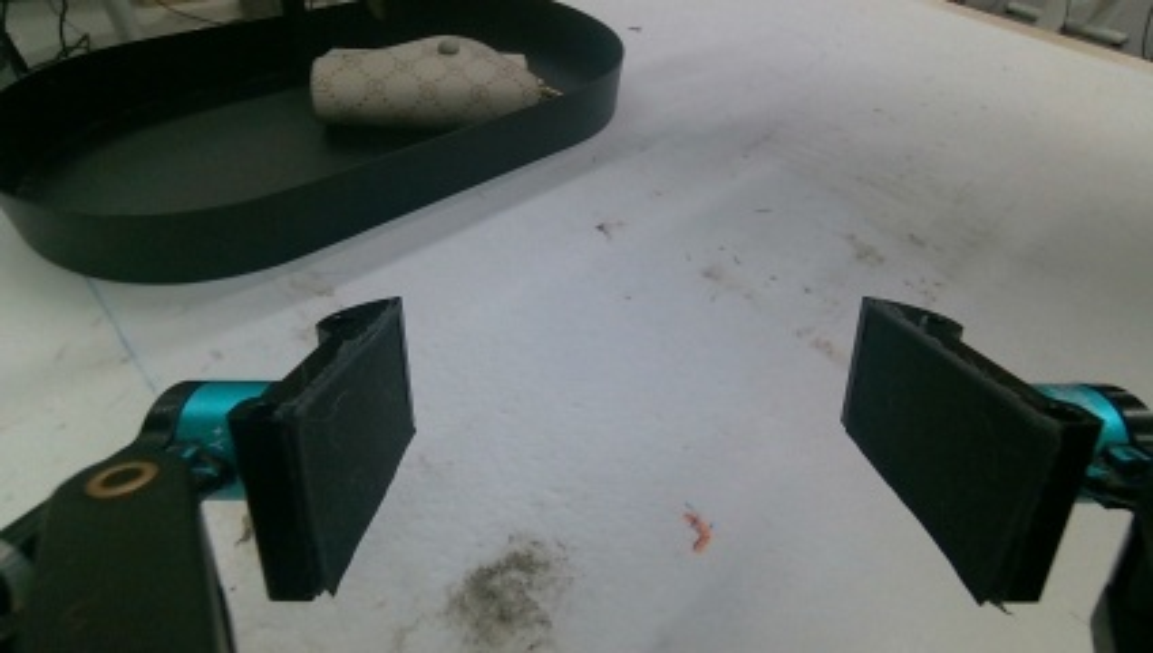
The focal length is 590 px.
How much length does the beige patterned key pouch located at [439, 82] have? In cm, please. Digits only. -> 10.8
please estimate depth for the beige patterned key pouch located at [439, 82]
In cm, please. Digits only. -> 28.0
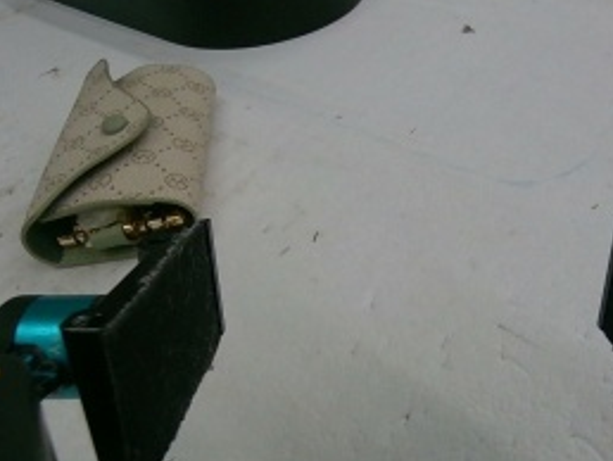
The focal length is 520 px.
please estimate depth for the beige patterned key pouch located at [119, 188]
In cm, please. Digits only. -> 18.5
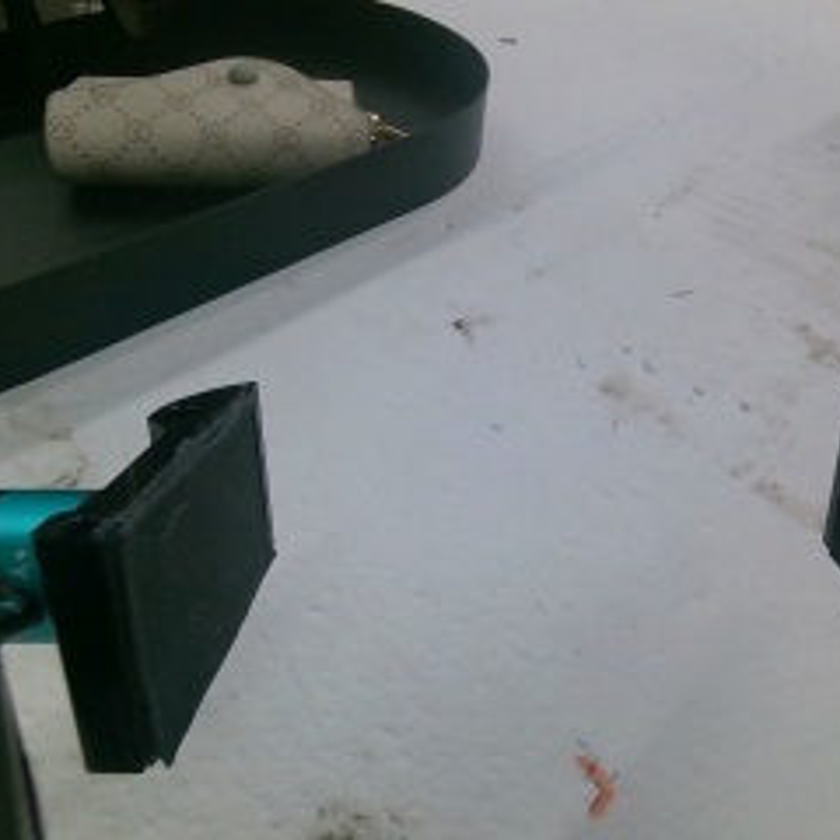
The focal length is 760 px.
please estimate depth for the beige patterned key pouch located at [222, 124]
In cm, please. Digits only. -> 25.7
